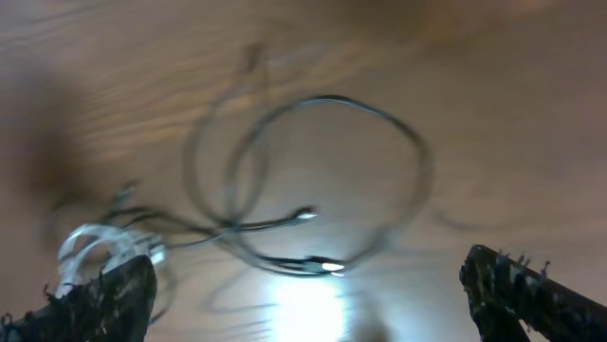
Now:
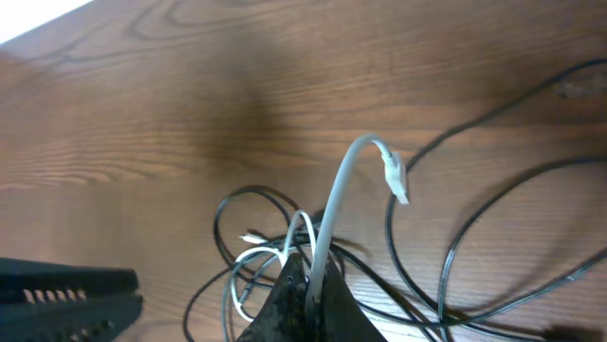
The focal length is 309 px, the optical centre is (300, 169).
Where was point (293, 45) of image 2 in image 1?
[86, 55]
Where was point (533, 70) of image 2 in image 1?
[253, 53]
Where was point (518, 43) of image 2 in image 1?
[241, 34]
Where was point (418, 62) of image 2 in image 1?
[184, 57]
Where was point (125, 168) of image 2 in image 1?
out of view
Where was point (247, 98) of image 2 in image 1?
[59, 108]
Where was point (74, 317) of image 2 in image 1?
moved
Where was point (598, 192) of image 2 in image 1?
[299, 125]
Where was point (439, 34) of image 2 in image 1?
[193, 34]
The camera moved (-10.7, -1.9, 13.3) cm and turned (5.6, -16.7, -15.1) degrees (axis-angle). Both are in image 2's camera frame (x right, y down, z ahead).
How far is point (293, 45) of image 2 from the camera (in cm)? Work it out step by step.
In image 1: (86, 55)
Lens distortion: small
With the camera's turn undone = (86, 55) rotated by (-5.6, 16.7, 15.1) degrees = (229, 67)
Parallax in x = 229 - 293 = -64 px
Pixels from centre = 229 - 300 = -71 px
Depth = (focal length · move right - pixels from centre · move ahead) / parallax = (309 · (-10.7) - (-71) · 13.3) / (-64) = (-3306.3 - (-944.3)) / (-64) = -2362 / (-64) = 36.9 cm
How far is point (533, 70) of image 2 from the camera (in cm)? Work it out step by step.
In image 1: (253, 53)
Lens distortion: small
With the camera's turn undone = (253, 53) rotated by (-5.6, 16.7, 15.1) degrees = (370, 89)
Parallax in x = 370 - 533 = -163 px
Pixels from centre = 370 - 300 = 70 px
Depth = (focal length · move right - pixels from centre · move ahead) / parallax = (309 · (-10.7) - 70 · 13.3) / (-163) = (-3306.3 - 931) / (-163) = -4237.3 / (-163) = 26.0 cm
